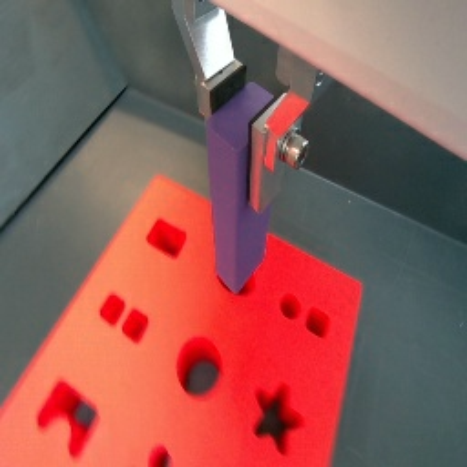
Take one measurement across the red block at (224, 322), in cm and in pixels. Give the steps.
Physical size ≈ 25.6 cm
Endpoints: (59, 322), (356, 322)
Size in the image = 356 - 59 = 297 px
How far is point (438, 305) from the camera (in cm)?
30.9
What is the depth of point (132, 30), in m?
0.400
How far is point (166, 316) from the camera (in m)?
0.247
